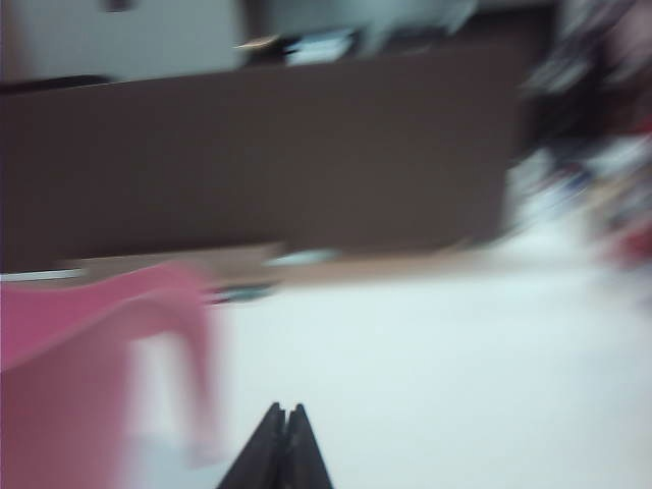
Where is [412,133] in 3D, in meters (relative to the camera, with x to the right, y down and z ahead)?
(0.135, -0.183, 0.778)

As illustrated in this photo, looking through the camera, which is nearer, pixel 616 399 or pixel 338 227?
pixel 616 399

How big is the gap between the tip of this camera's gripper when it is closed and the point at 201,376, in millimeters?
319

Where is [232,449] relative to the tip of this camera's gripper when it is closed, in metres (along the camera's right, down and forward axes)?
(-0.087, 0.163, 0.354)

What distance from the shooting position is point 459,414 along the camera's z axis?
475 mm

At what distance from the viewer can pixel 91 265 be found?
0.833m

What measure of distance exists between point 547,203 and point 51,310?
992 millimetres

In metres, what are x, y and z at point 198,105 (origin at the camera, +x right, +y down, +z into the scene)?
(-0.219, -0.226, 0.762)

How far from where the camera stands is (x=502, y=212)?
83.6 cm

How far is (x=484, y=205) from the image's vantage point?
32.69 inches

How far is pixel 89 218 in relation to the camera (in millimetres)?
840

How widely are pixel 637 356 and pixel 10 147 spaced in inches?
38.60

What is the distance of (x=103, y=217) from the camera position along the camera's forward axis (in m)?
0.838

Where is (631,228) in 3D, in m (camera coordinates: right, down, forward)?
(0.497, -0.024, 0.774)

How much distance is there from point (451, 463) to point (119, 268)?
65.9 centimetres

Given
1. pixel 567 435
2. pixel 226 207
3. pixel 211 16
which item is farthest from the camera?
pixel 211 16

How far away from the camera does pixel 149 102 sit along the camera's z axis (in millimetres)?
762

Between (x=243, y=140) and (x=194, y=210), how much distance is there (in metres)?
0.160

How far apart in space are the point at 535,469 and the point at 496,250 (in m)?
0.503

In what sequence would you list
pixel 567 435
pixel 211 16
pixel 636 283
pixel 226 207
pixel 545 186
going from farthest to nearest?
pixel 211 16 → pixel 545 186 → pixel 226 207 → pixel 636 283 → pixel 567 435

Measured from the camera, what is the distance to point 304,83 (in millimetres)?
746

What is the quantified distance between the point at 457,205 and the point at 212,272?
458mm

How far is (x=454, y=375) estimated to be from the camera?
1.747 feet

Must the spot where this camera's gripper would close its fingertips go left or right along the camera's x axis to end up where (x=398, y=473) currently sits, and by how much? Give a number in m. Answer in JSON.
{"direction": "right", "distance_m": 0.068}

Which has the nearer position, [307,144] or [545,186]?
[307,144]

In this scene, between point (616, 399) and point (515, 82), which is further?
point (515, 82)

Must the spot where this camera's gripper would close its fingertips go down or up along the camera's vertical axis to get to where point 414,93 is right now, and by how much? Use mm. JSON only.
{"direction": "up", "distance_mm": 280}
